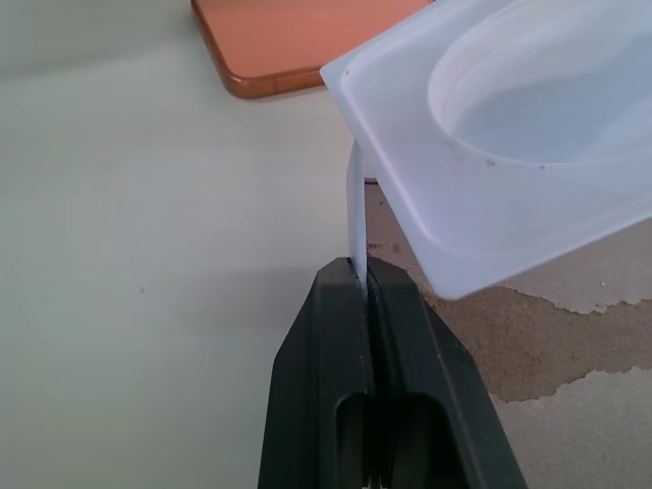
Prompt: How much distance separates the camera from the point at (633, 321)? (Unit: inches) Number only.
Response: 4.3

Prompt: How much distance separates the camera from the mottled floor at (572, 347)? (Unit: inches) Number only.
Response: 4.1

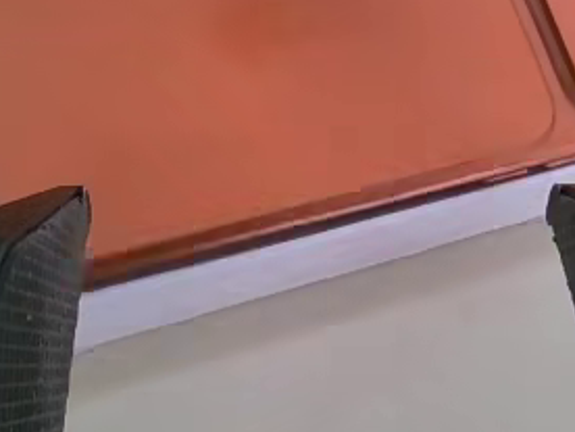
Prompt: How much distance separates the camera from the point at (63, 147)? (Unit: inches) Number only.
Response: 5.8

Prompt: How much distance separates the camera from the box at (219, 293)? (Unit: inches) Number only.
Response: 6.3

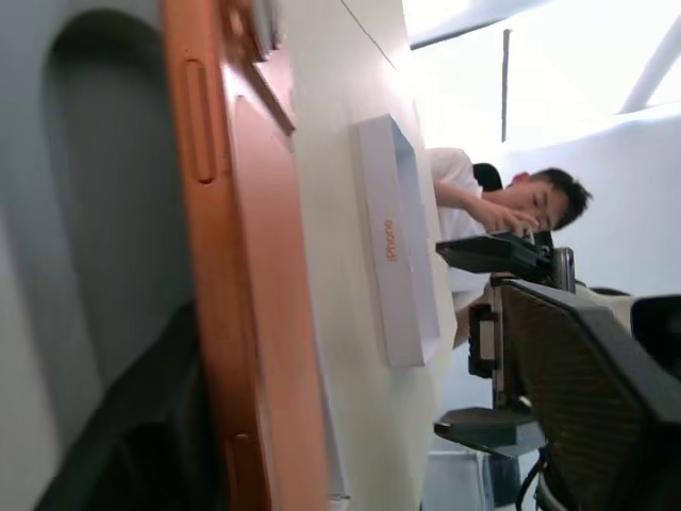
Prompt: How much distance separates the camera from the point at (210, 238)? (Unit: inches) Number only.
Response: 2.5

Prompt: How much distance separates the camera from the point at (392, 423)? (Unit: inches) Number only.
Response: 12.1

